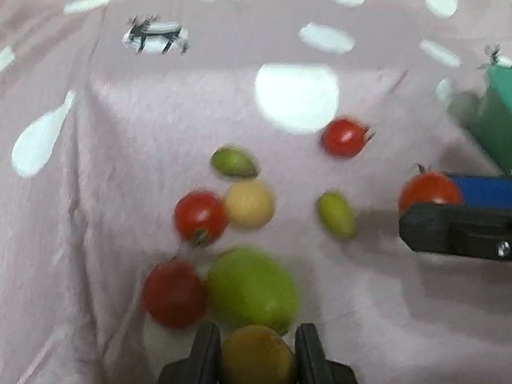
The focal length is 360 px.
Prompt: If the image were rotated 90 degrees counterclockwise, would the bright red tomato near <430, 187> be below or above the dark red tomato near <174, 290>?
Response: above

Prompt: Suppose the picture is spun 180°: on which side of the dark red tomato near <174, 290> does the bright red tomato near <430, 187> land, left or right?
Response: left

